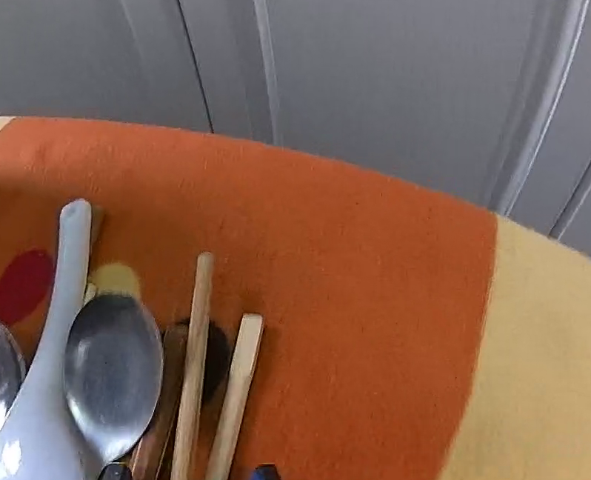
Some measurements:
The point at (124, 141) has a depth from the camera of 209 mm.
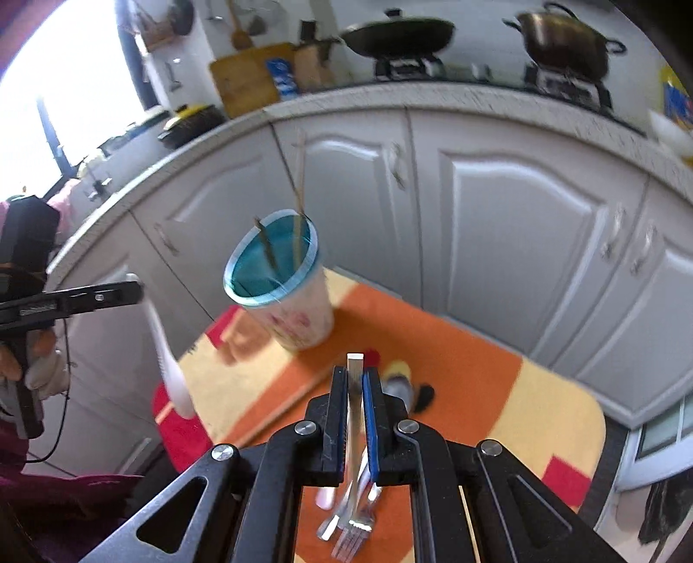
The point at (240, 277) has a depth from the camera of 315 mm.
